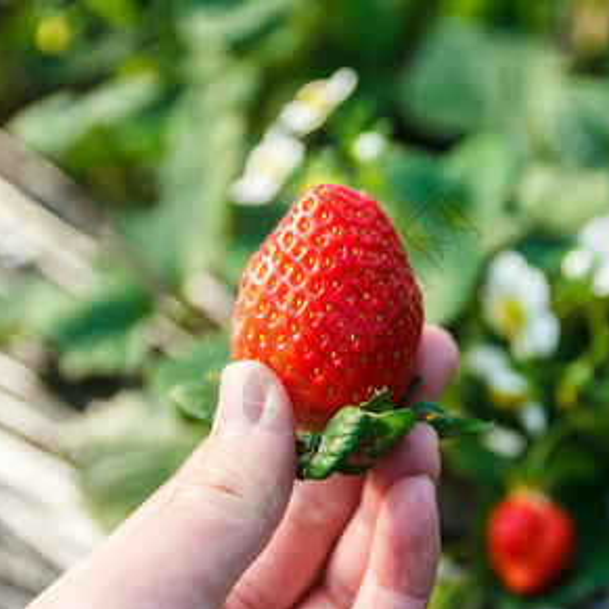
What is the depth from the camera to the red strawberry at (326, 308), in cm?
26.3
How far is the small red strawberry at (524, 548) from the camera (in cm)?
37.5
